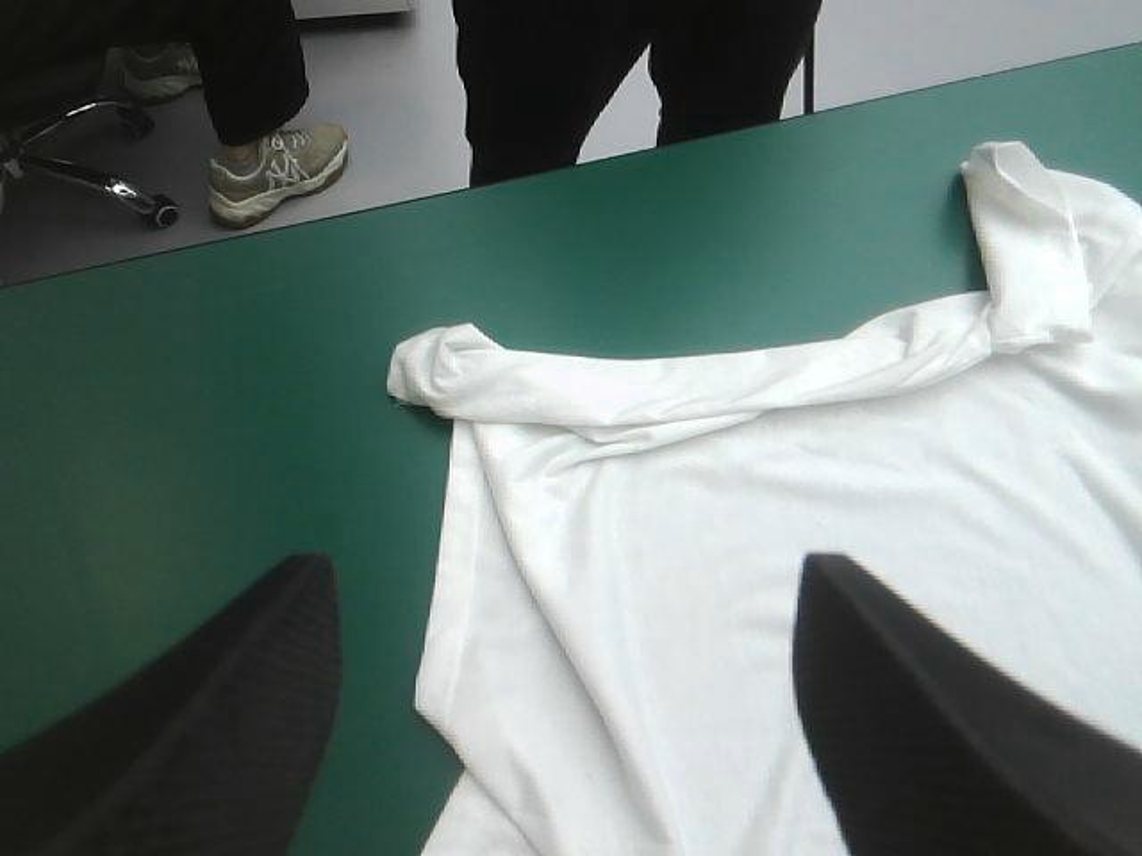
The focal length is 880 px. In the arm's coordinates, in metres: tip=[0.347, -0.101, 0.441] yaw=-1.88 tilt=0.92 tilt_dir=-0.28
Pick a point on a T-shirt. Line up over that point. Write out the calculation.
T-shirt: at (769, 518)
Spot straight below the gripper: (600, 845)
Error right in the picture ≈ 0.105 m
Error up in the picture ≈ 0.163 m
Picture right, in the arm's axes = (cos(yaw), sin(yaw)) = (cos(-1.88), sin(-1.88)) = (-0.304, -0.953)
Picture up, in the arm's axes = (-sin(yaw), cos(yaw)) = (0.953, -0.304)
Move = error right × picture right + error up × picture up = 0.105 × (-0.304, -0.953) + 0.163 × (0.953, -0.304) = (0.123, -0.150) m
Target = tip + move = (0.347, -0.101) + (0.123, -0.150) = (0.470, -0.251) m
Length of the move = √(0.123² + (-0.150)²) = 0.194 m
Lined up before the move (within 0.02 m)? 0.194 ≥ 0.02, so no
